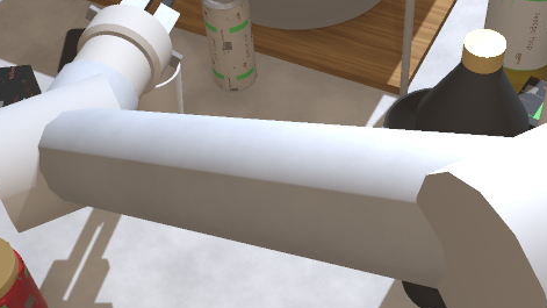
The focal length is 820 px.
| the can at (x=229, y=34) camera range | 934 millimetres |
| depth to the spot at (x=55, y=169) | 539 millimetres |
| more distant: the spot at (x=16, y=152) or the spot at (x=263, y=108) | the spot at (x=263, y=108) |
| less depth (the spot at (x=184, y=190) vs the spot at (x=224, y=107)) | the spot at (x=184, y=190) |
